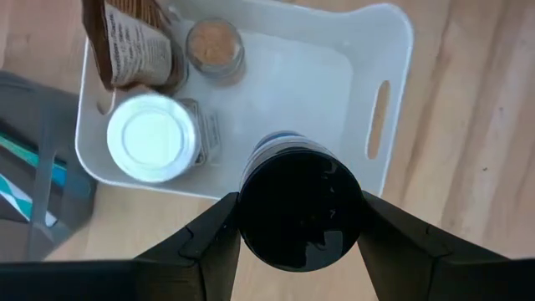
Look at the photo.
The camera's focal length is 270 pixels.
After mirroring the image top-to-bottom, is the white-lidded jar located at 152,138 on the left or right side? left
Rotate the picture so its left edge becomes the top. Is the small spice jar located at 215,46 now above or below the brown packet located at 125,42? below
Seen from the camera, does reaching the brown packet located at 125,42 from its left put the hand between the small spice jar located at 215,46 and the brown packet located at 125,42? no
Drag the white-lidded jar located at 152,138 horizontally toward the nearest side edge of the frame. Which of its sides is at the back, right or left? right
